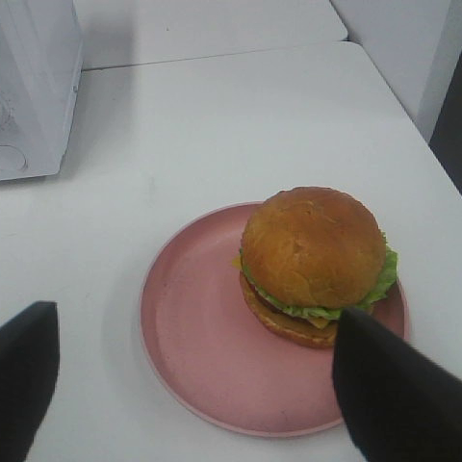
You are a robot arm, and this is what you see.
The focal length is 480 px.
Where's the burger @ column 312, row 250 relative to the claw, left or right?
Right
What's the distance from my viewpoint to the burger @ column 312, row 250?
Roughly 31.6 cm
lateral offset of the round pink plate @ column 183, row 290 from the gripper fingers?
1.0 cm left
How much does the wrist need to advance for the fingertips to be even with the round pink plate @ column 183, row 290?
Roughly 25.7 cm
